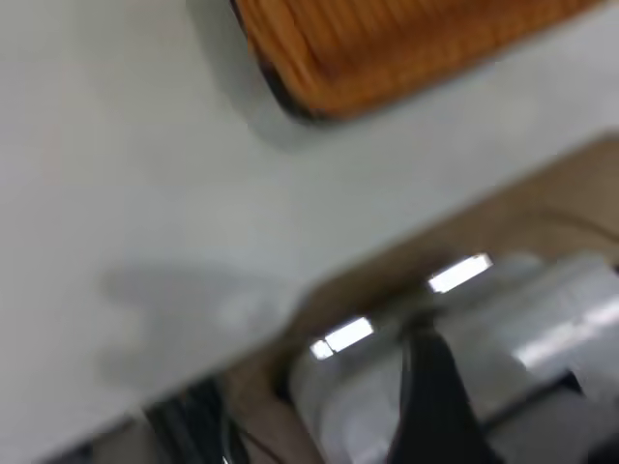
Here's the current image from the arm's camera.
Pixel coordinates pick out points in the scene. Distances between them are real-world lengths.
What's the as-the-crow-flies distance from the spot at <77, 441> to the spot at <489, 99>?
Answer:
About 17.8 inches
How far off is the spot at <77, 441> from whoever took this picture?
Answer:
About 18.2 inches
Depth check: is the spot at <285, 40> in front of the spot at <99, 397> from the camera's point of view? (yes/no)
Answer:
Yes
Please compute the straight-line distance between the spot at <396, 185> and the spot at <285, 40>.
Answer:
About 7.4 inches
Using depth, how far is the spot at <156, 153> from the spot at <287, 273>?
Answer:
About 5.7 inches
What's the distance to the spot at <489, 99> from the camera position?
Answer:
About 21.5 inches
